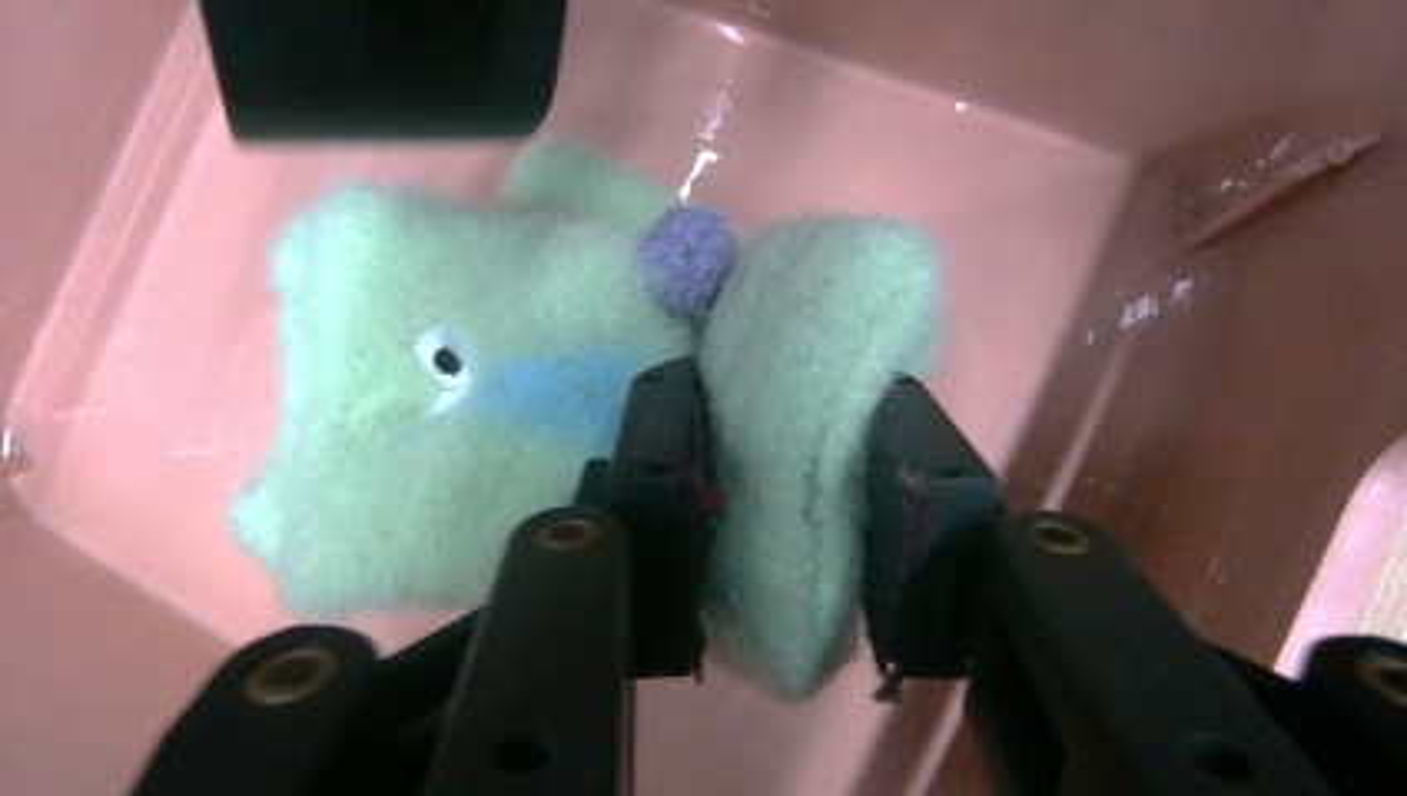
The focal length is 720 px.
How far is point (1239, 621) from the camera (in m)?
0.095
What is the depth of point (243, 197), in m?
0.176
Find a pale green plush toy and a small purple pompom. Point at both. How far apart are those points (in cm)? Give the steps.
Pale green plush toy: at (433, 432), depth ≈ 9.6 cm
Small purple pompom: at (688, 260), depth ≈ 9.1 cm
Offset across the image ≈ 4.1 cm
Depth offset = 9.6 - 9.1 = 0.5 cm
Distance = √(offset across the image² + depth offset²) = √(4.1² + 0.5²) = 4.1 cm
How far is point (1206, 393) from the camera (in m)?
0.125
